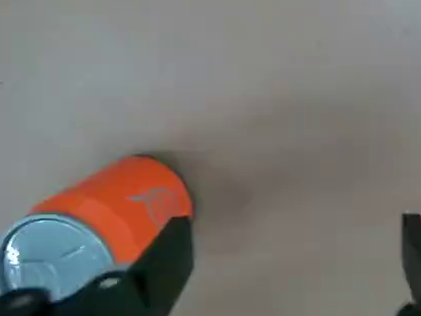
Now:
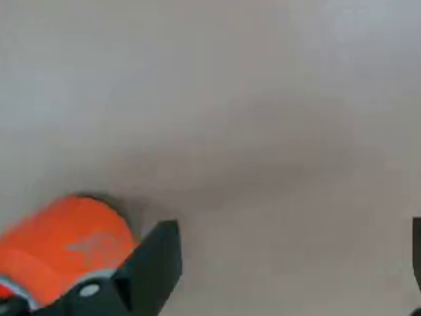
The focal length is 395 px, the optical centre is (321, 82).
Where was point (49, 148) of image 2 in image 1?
[122, 118]
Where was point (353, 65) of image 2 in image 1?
[417, 12]
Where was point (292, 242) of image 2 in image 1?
[363, 201]
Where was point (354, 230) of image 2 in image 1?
out of view
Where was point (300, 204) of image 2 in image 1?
[369, 162]
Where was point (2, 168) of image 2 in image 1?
[82, 138]
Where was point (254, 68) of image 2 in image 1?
[314, 23]
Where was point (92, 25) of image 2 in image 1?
out of view
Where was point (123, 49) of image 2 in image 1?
[184, 15]
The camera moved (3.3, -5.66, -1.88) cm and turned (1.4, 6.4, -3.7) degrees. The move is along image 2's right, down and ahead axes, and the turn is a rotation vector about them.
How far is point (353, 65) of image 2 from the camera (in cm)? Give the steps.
Match in image 1: (417, 12)
Lens distortion: small
Corrected for the turn = (417, 12) rotated by (-1.4, -6.4, 3.7) degrees = (375, 28)
Shift in y = 28 − 65 = -37 px
Pixels from centre = 28 − 82 = -54 px
Depth = (focal length × move down − pixels from centre × move ahead) / shift = (395 × (-5.66) − (-54) × (-1.88)) / (-37) = (-2235.7 − 101.52) / (-37) = -2337.22 / (-37) = 63.2 cm
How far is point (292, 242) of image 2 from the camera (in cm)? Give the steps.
Match in image 1: (363, 201)
Lens distortion: small
Corrected for the turn = (363, 201) rotated by (-1.4, -6.4, 3.7) degrees = (311, 212)
Shift in y = 212 − 242 = -30 px
Pixels from centre = 212 − 82 = 130 px
Depth = (focal length × move down − pixels from centre × move ahead) / shift = (395 × (-5.66) − 130 × (-1.88)) / (-30) = (-2235.7 − (-244.4)) / (-30) = -1991.3 / (-30) = 66.4 cm
